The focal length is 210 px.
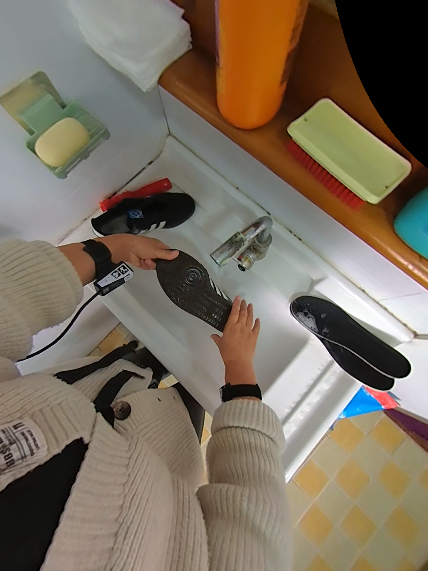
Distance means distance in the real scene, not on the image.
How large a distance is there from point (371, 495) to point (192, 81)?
2.050 meters

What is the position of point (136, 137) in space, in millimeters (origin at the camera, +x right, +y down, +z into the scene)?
(-197, -376, 533)

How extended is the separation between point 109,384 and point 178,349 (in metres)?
0.273

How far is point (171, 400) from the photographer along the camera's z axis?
18.13 inches

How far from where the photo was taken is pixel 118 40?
0.306 metres

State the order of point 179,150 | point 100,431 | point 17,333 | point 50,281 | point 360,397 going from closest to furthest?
point 100,431
point 17,333
point 50,281
point 179,150
point 360,397

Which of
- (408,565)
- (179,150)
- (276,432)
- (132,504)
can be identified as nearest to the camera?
(132,504)

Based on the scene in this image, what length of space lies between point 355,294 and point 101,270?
596 mm

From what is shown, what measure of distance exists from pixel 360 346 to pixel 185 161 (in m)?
0.738

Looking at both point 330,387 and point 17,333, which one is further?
point 330,387

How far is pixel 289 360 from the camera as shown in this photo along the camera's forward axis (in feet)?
1.899

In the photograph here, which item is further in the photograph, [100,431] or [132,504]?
[100,431]

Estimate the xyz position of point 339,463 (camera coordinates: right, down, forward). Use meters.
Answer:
(0.727, 1.035, 1.220)

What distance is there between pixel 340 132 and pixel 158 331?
1.868ft

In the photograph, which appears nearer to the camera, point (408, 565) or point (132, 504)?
point (132, 504)

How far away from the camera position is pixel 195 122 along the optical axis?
0.591m

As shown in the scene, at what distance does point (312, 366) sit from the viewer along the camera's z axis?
1.841ft

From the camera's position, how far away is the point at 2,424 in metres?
0.179

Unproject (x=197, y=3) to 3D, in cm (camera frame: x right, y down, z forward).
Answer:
(-2.2, -38.1, 28.4)

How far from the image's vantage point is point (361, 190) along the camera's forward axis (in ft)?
0.769

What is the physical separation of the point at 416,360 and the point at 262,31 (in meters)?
1.073

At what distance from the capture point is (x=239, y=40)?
0.663ft

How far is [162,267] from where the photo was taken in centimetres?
49.3
